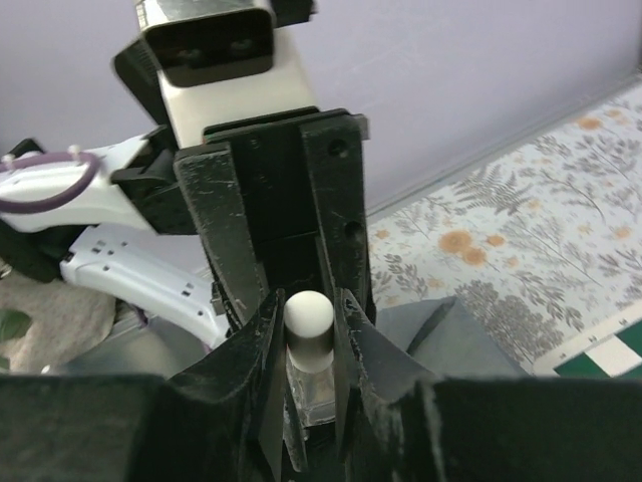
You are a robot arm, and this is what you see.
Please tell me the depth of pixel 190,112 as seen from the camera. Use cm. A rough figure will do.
17 cm.
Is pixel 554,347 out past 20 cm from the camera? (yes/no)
Yes.
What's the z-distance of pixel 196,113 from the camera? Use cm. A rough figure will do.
17 cm.
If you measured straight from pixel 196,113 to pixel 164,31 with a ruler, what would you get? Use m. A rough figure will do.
0.04 m.
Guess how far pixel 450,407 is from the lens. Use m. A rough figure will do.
0.03 m.
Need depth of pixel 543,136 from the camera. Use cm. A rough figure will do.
72 cm.
